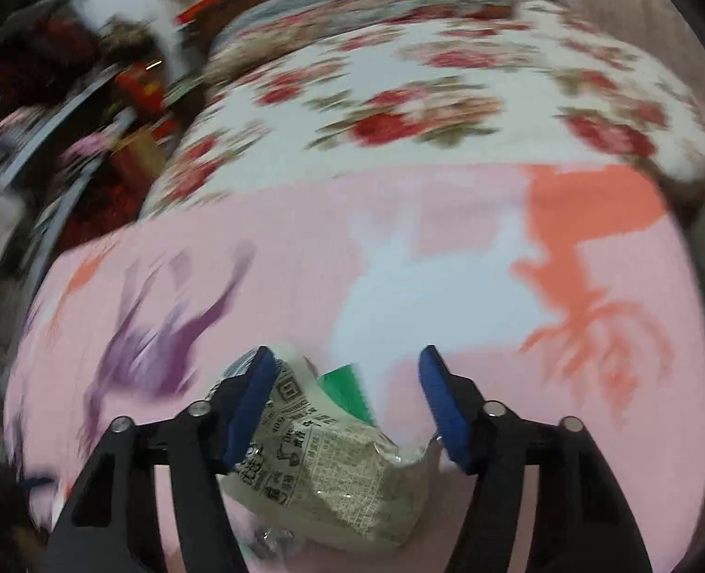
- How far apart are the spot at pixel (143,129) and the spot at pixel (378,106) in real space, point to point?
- 1.495 m.
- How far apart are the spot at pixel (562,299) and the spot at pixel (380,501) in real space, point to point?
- 0.125 m.
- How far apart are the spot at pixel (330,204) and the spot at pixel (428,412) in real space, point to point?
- 0.148 m.
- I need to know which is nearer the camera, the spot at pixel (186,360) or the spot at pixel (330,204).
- The spot at pixel (186,360).
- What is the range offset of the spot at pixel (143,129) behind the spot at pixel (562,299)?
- 0.963 m.
